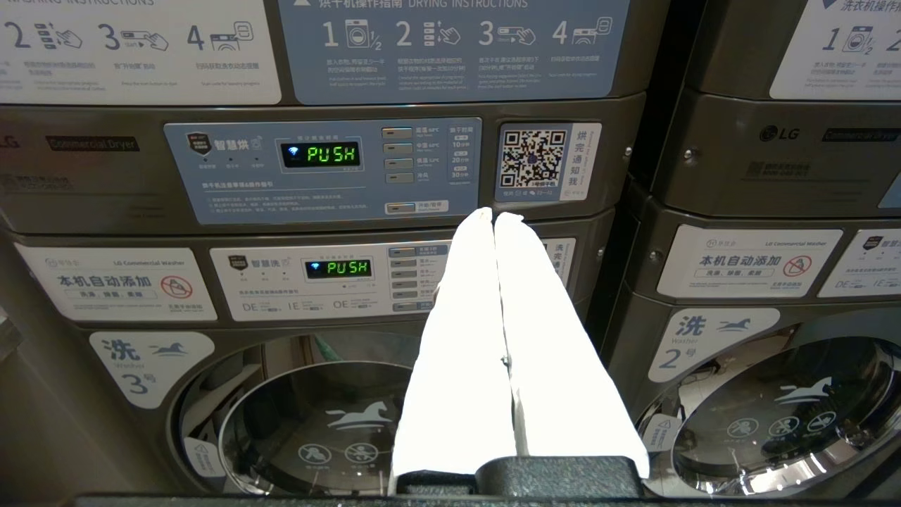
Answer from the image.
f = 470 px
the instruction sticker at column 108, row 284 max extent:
195 millimeters
